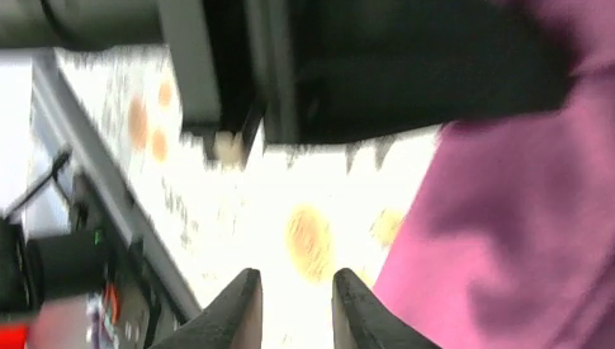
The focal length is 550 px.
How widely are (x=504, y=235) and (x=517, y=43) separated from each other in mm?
70

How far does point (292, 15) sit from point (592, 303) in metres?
0.123

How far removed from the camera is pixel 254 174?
0.305 metres

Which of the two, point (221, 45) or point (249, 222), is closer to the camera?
point (221, 45)

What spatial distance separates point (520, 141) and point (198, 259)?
0.244 m

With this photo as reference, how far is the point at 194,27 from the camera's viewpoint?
0.125 metres

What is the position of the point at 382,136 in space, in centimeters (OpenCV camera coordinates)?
(2.1, -1.1, 15.8)

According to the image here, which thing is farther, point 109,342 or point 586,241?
point 109,342

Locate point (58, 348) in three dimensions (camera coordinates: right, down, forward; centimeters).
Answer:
(-32.5, 22.7, 69.6)

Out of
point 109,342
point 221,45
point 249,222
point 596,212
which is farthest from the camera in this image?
point 109,342

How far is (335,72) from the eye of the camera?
0.475ft

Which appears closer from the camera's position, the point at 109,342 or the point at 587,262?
the point at 587,262

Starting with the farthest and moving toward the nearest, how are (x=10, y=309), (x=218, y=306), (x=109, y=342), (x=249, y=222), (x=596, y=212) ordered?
(x=109, y=342) → (x=10, y=309) → (x=249, y=222) → (x=596, y=212) → (x=218, y=306)

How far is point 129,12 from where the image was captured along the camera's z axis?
0.447ft

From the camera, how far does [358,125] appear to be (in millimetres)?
158

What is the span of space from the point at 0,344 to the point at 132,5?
84.8 cm

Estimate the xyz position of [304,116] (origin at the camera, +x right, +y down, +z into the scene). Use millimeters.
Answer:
(-1, -16, 153)

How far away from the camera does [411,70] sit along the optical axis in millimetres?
149

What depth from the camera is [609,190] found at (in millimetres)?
154

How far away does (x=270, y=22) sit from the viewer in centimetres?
13.2

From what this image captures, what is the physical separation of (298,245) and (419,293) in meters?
0.082

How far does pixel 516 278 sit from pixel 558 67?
0.234ft

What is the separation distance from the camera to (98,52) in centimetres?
15.2
